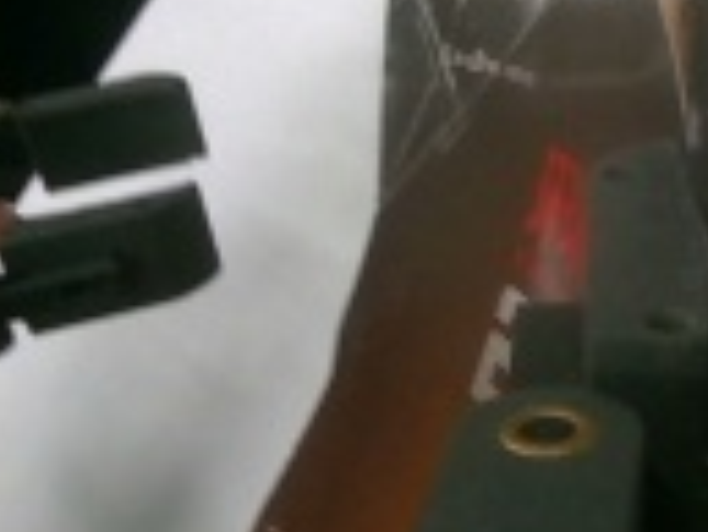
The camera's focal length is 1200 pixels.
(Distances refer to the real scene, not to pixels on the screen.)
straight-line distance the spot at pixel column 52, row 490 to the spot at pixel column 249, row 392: 0.09 m
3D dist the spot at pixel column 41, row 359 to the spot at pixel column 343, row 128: 0.15 m
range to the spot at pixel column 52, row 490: 0.40 m
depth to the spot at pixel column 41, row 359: 0.44 m
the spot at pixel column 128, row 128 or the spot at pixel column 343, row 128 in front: the spot at pixel column 128, row 128
